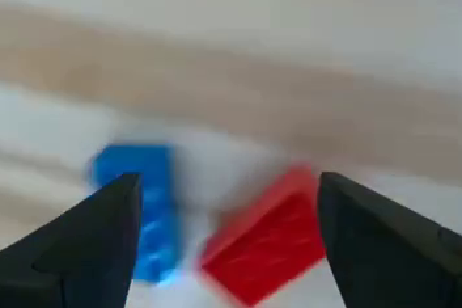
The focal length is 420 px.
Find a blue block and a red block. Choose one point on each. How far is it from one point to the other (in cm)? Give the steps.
Blue block: at (159, 215), depth ≈ 19.2 cm
Red block: at (266, 237), depth ≈ 17.7 cm
Offset in the image plane ≈ 4.7 cm
Depth offset = 19.2 - 17.7 = 1.5 cm
Total distance = √(offset in the image plane² + depth offset²) = √(4.7² + 1.5²) = 4.9 cm
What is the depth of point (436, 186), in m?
0.172
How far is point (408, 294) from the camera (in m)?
0.068
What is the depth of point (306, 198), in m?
0.167
